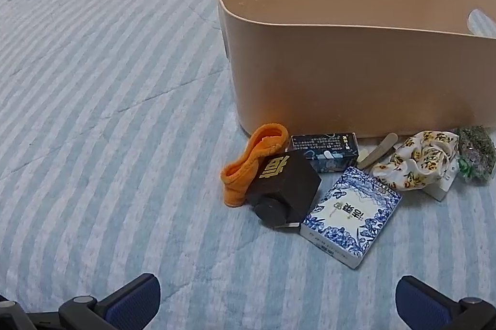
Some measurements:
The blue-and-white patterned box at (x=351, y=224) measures two inches across.
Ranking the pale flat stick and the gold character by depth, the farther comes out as the pale flat stick.
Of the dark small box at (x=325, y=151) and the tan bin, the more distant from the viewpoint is the dark small box.
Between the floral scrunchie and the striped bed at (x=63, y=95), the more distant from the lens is the striped bed.
